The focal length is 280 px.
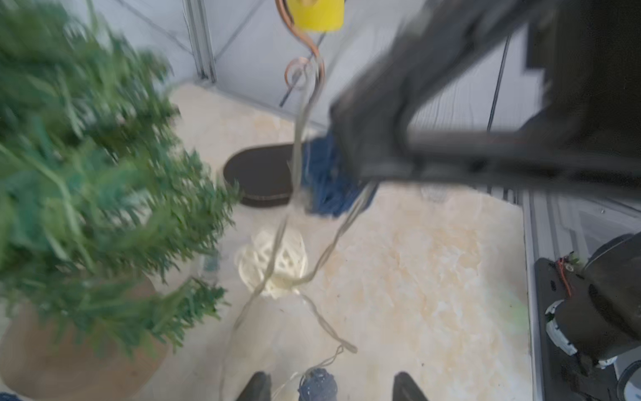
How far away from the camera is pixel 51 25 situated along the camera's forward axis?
0.10 meters

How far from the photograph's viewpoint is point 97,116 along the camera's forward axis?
4.37 inches

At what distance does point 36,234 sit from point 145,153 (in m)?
0.05

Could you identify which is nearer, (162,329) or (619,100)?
(619,100)

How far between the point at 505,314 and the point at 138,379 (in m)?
0.39

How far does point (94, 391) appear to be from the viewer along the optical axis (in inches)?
7.88

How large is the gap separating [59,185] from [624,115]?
15.9 cm

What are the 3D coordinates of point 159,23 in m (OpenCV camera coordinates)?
(-0.311, -0.317, 0.569)

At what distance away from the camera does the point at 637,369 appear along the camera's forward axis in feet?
0.98

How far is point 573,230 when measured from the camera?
0.44 metres

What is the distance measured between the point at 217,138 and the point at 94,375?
0.38 m

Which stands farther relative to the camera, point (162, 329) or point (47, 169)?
point (162, 329)

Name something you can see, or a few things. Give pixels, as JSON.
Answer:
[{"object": "blue ball", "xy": [317, 392]}]

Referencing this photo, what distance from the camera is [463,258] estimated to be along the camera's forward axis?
1.253ft

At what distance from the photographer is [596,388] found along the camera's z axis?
26.8 cm

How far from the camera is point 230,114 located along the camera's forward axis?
1.866ft

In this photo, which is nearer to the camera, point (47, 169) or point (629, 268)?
point (47, 169)

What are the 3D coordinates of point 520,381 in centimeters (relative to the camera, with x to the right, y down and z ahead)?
(20.8, 17.7, 27.8)
